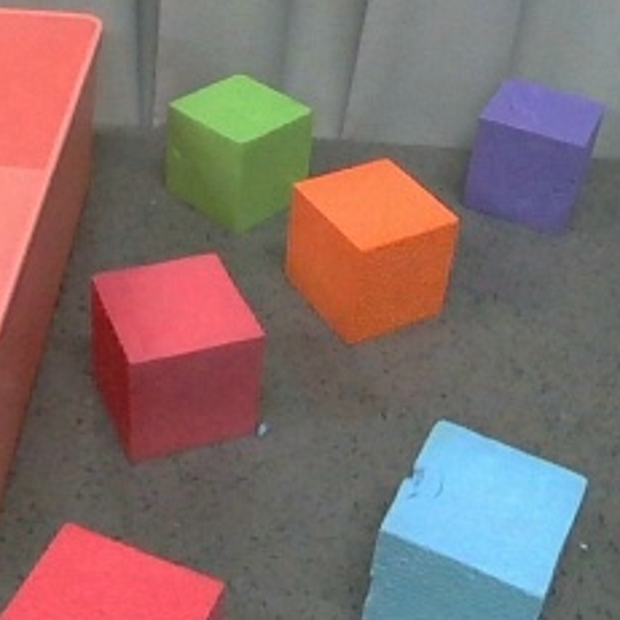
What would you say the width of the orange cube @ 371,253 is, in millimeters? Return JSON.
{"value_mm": 94}
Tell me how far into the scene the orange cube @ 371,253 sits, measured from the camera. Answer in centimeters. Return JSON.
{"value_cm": 50.7}
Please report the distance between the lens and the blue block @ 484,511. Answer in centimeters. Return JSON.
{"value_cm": 37.3}
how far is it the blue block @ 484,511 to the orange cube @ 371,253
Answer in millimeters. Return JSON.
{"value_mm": 160}
